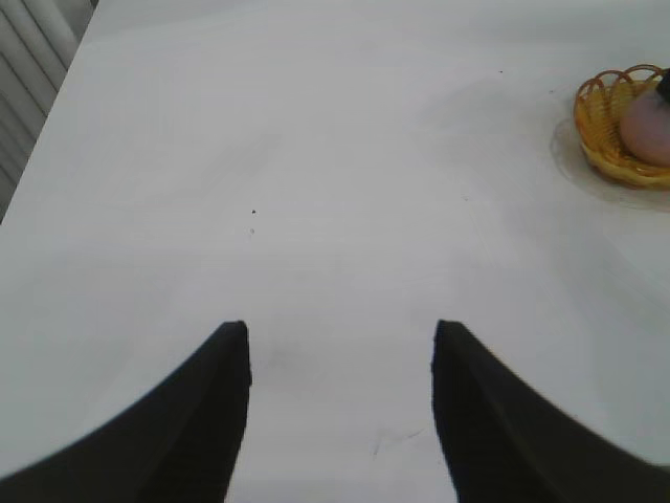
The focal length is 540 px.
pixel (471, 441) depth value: 0.095 meters
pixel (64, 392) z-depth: 0.352 meters
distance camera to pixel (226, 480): 0.106 meters
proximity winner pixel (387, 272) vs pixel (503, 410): pixel (503, 410)
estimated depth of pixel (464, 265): 0.400 meters
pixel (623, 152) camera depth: 0.452 meters
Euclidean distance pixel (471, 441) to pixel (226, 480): 0.048 meters
